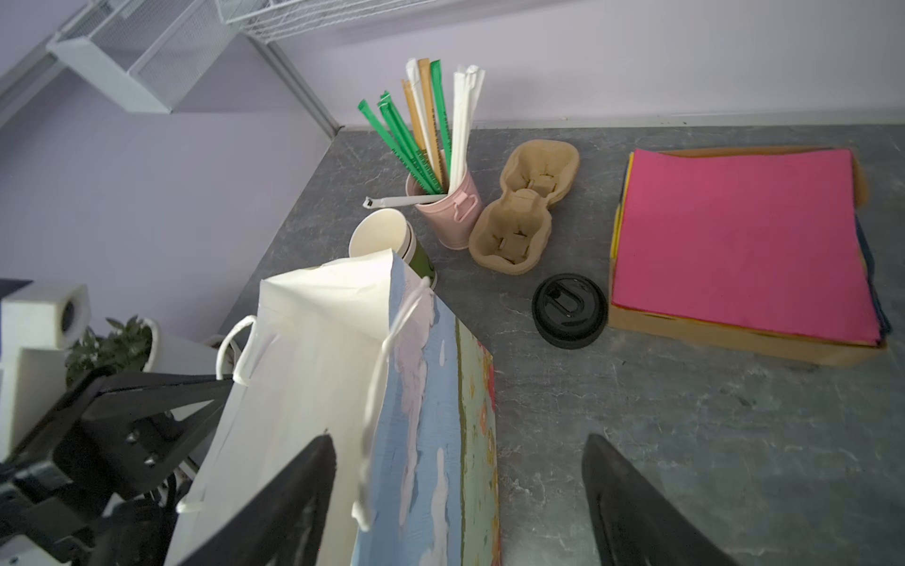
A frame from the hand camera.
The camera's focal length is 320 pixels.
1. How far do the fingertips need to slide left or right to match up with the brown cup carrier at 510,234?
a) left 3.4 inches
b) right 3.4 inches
b) right 3.4 inches
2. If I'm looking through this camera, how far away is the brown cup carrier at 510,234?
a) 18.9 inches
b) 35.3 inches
a) 18.9 inches
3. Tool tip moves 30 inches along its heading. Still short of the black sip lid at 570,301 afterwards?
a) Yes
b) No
b) No
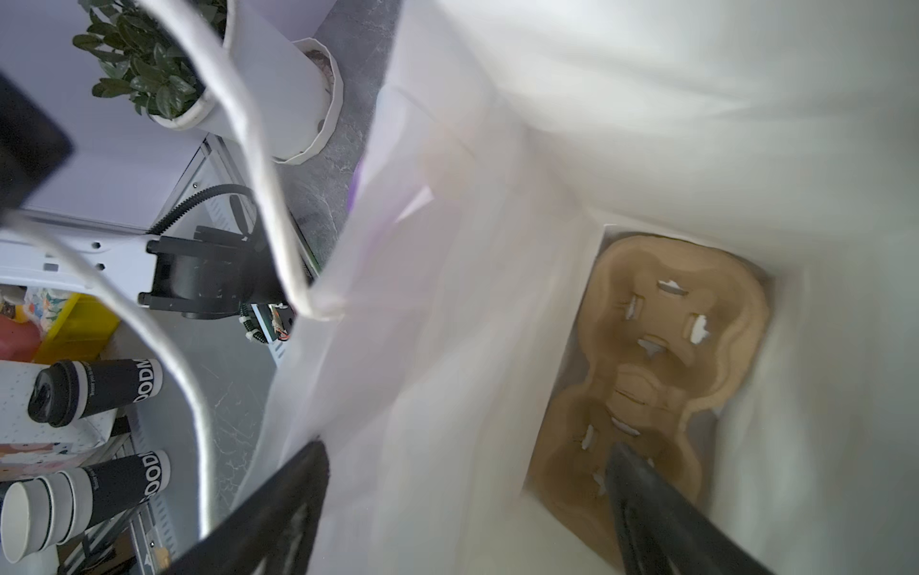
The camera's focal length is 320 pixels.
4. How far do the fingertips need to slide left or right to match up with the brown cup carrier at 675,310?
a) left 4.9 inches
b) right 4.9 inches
b) right 4.9 inches
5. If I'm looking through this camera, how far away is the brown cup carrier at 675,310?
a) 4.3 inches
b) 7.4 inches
b) 7.4 inches
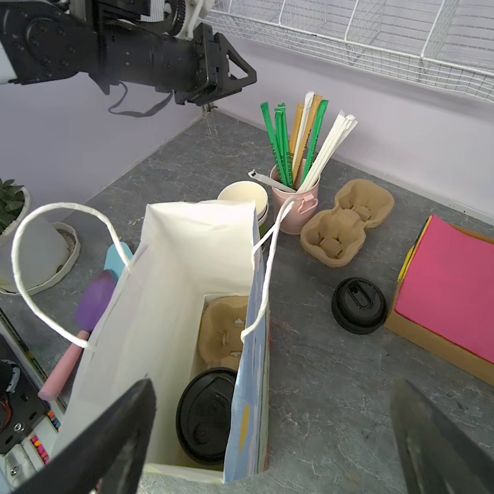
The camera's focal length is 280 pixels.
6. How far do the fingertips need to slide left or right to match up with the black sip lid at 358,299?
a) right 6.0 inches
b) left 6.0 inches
a) right 6.0 inches
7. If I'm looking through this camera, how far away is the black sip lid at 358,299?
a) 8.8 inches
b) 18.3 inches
b) 18.3 inches
